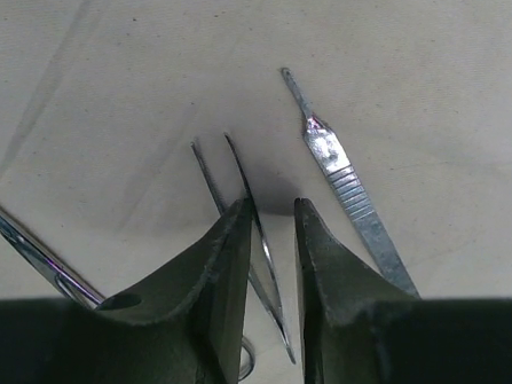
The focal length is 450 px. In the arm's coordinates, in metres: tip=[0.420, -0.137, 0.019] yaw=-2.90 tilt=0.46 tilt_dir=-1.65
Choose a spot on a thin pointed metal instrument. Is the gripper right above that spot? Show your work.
Thin pointed metal instrument: at (322, 141)
Going straight down, the gripper lands at: (273, 201)
Offset right in the image ≈ 0.016 m
Offset up in the image ≈ 0.022 m
Image right, in the arm's axes = (cos(yaw), sin(yaw)) = (cos(-2.90), sin(-2.90)) = (-0.971, -0.239)
Image up, in the arm's axes = (-sin(yaw), cos(yaw)) = (0.239, -0.971)
Move = offset right × image right + offset up × image up = 0.016 × (-0.971, -0.239) + 0.022 × (0.239, -0.971) = (-0.010, -0.025) m
Target = tip + move = (0.420, -0.137) + (-0.010, -0.025) = (0.410, -0.162) m
Distance to move = √((-0.010)² + (-0.025)²) = 0.027 m
Lined up (within 0.02 m)? 0.027 ≥ 0.02, so no
